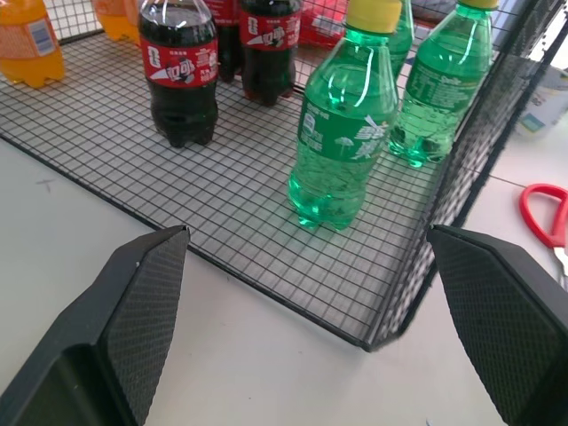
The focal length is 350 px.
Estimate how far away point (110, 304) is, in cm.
6.1
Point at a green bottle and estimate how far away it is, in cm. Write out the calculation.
Location: (453, 61)
Edge pixels: (414, 64), (475, 93)
Size in pixels = sqrt((475 - 414)**2 + (93 - 64)**2) = 68 px
True size ~ 5.8 cm
Depth = focal length * true size / size in pixels = 350 * 5.8 / 68 = 29.9 cm
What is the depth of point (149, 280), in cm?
7.2
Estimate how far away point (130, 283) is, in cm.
6.5
